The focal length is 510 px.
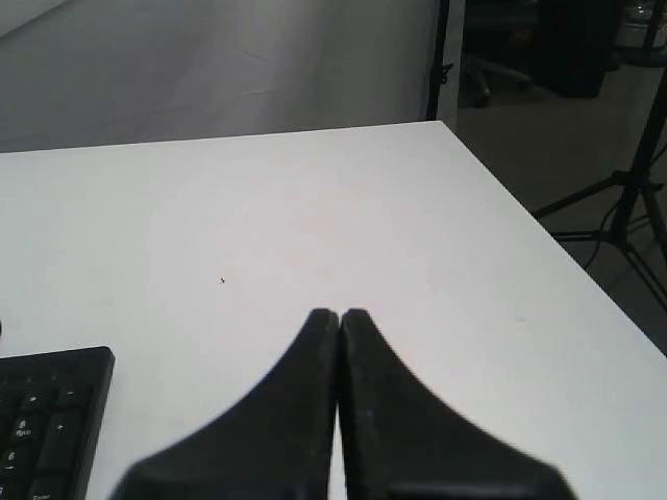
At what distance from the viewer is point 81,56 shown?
895mm

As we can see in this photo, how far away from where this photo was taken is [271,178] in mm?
545

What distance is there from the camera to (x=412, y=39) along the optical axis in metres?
1.06

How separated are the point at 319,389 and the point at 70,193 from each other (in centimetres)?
51.6

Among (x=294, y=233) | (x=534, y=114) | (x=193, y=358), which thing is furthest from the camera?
(x=534, y=114)

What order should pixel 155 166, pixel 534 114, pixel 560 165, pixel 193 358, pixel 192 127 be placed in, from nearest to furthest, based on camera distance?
pixel 193 358 → pixel 155 166 → pixel 192 127 → pixel 560 165 → pixel 534 114

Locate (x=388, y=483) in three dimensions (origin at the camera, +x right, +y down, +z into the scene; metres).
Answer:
(0.005, 0.025, 0.051)

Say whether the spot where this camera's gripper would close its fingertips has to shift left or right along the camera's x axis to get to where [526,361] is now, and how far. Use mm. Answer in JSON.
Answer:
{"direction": "right", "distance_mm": 123}

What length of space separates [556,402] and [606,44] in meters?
3.04

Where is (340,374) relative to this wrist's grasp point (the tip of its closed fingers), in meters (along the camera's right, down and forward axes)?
(0.000, -0.006, -0.022)

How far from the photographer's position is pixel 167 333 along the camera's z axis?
35.4 cm

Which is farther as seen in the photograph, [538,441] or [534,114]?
[534,114]

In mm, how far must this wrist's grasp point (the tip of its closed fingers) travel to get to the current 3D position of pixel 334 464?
177

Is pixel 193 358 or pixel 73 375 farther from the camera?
pixel 193 358

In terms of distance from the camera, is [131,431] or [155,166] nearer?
[131,431]

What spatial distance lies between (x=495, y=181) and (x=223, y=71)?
0.61 metres

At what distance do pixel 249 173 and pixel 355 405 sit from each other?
19.50 inches

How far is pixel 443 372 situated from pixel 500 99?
2.75 m

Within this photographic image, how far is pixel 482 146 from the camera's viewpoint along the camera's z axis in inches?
91.40

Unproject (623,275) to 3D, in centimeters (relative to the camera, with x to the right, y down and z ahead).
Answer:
(81.8, 13.0, 145.7)

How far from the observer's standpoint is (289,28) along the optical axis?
0.95 metres

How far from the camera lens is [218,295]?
0.39 meters

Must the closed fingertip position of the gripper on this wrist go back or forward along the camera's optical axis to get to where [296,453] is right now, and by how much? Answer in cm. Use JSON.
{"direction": "back", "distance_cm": 6.1}

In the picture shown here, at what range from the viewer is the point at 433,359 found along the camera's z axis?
332mm

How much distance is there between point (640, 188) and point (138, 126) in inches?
44.48

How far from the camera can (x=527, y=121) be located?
255.4cm

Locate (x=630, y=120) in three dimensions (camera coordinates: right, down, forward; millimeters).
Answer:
(1477, -542, 2576)
